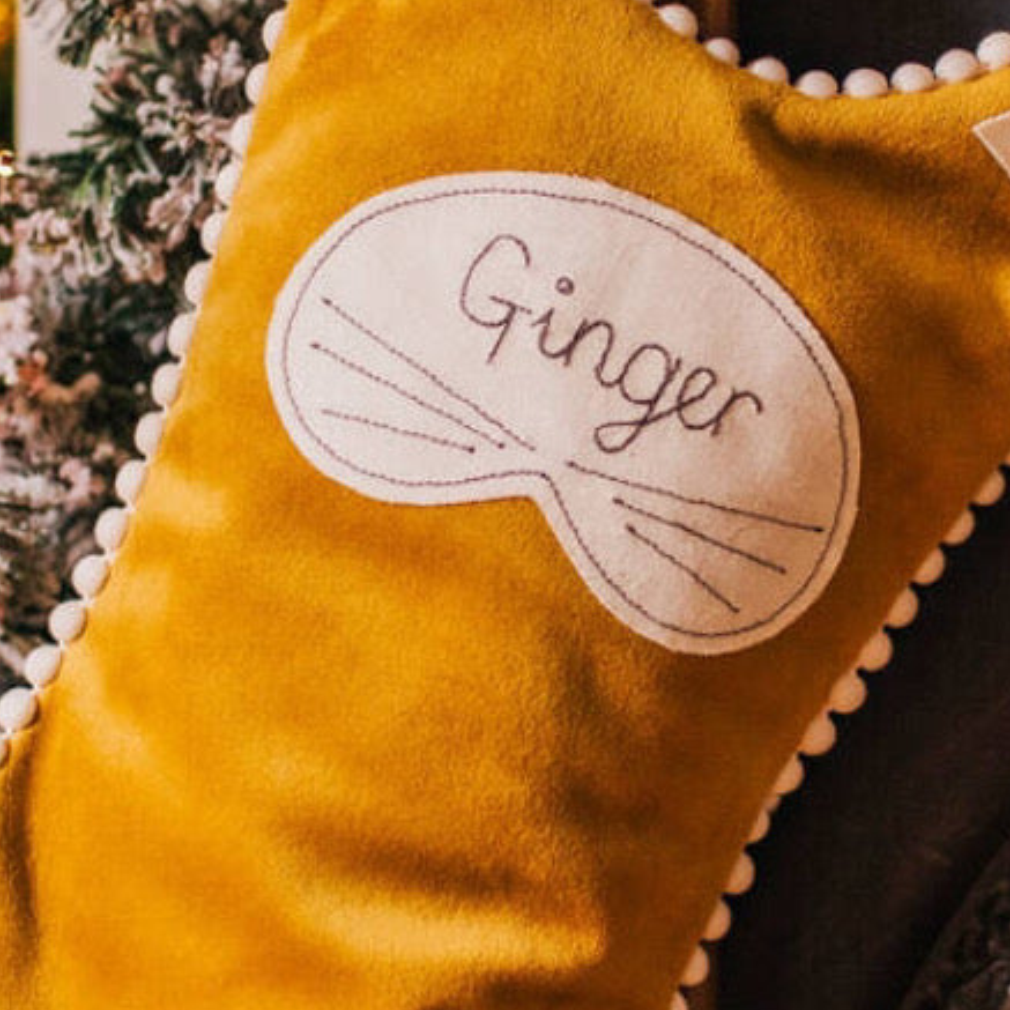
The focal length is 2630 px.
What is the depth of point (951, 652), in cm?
56.7
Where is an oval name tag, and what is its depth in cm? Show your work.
Position in the image: (581, 391)
Endpoints: (306, 257), (847, 521)
Size in the image = √((847 − 306)² + (521 − 257)²) = 602 px
Actual size ≈ 11.6 cm
Depth = focal length × actual size ÷ size in the image = 2630 × 11.6 ÷ 602 = 50.7 cm
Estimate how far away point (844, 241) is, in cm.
51.5
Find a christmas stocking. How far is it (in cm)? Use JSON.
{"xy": [433, 874], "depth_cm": 51.0}
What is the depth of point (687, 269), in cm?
50.7
